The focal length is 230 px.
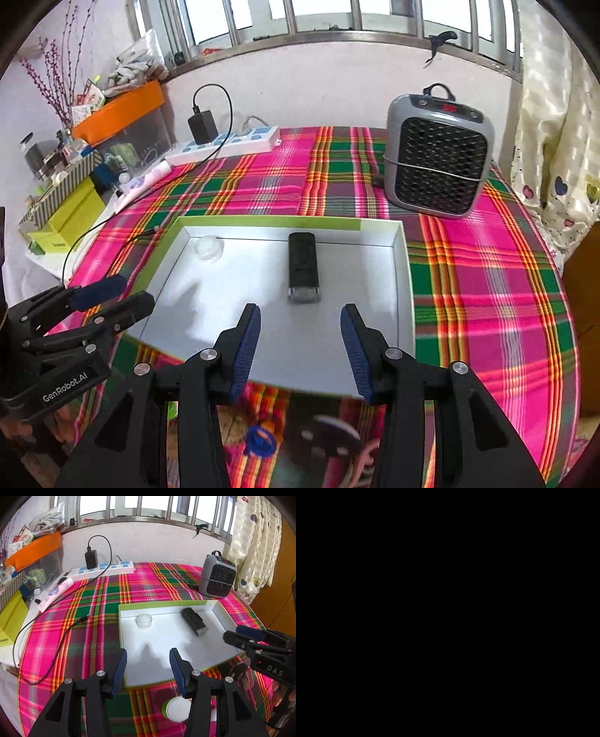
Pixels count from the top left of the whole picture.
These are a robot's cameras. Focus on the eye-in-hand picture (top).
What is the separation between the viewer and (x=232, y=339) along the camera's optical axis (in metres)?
0.09

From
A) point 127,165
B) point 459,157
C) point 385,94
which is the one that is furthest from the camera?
point 127,165

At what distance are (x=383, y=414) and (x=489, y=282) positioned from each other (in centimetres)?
16.5

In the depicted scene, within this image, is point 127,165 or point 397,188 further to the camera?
point 127,165

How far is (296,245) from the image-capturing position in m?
0.21

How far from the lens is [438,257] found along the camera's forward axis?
0.657 feet

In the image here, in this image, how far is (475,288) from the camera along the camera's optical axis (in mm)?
173

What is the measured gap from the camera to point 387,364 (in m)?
0.07

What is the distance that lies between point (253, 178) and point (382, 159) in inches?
8.04

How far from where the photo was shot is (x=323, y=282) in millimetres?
201

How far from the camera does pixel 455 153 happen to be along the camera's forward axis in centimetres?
16.6

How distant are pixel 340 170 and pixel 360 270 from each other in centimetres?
17.8

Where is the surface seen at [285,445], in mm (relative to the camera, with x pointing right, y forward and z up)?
(-9, 120, -136)

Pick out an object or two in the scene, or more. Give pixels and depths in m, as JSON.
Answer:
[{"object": "grey heater", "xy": [437, 150], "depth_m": 0.175}]

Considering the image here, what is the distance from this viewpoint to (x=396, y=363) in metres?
0.07

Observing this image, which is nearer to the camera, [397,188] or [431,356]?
[431,356]

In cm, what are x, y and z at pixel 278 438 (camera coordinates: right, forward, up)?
(-1.4, 12.3, -13.1)

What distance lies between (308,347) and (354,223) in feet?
0.37
